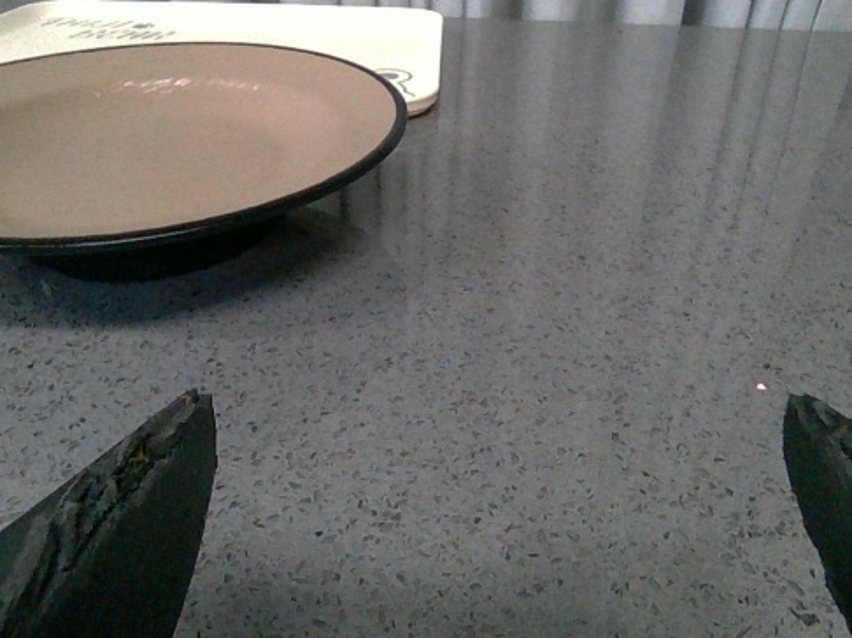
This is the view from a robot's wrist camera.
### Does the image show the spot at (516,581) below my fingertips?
Yes.

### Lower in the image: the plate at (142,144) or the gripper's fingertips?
In the image, the gripper's fingertips appear lower than the plate at (142,144).

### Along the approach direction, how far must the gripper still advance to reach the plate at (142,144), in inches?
The fingertips would draw even with the plate at (142,144) after a forward move of 9.6 inches.

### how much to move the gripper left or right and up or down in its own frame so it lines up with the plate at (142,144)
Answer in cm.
The sideways and vertical offset from the gripper's axis to the plate at (142,144) is 14.7 centimetres left and 5.2 centimetres down.

